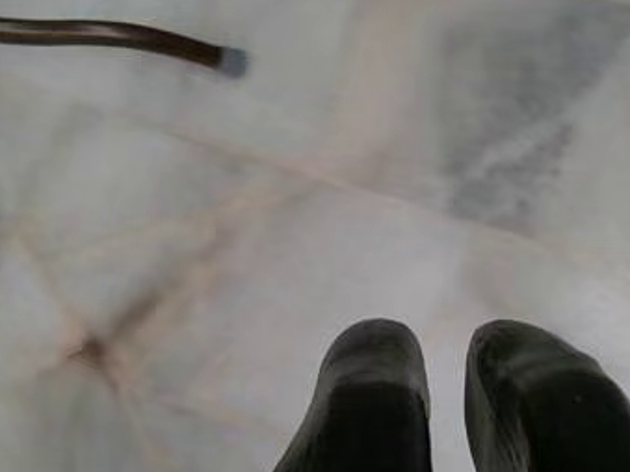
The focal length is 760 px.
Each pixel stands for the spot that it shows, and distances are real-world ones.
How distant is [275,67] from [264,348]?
286mm

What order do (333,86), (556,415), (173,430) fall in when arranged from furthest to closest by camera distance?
(333,86)
(173,430)
(556,415)

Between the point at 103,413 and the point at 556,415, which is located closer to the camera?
the point at 556,415

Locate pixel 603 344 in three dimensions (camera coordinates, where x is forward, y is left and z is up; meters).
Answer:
(0.646, -0.253, -0.096)

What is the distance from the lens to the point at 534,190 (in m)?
0.693

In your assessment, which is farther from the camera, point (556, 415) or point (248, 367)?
point (248, 367)

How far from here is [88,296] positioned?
2.335 feet

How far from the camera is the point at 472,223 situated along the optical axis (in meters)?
0.690

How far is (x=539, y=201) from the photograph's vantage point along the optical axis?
689 millimetres

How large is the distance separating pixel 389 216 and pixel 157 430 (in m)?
0.289

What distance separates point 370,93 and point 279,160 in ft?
0.369

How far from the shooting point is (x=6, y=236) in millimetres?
747

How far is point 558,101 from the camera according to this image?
72.1cm

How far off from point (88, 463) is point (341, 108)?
0.409 meters

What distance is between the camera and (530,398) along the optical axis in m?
0.071

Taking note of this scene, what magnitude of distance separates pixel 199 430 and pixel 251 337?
0.095 m

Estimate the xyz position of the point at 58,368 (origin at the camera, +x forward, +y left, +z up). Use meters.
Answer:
(0.695, 0.238, -0.124)

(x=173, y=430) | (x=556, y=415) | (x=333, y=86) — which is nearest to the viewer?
(x=556, y=415)

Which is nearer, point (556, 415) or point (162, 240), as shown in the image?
point (556, 415)

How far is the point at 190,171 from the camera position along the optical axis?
737 mm

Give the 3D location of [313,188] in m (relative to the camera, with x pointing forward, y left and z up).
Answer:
(0.719, 0.001, 0.044)

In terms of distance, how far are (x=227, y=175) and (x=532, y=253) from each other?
29.6cm

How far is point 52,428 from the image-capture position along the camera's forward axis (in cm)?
68.0
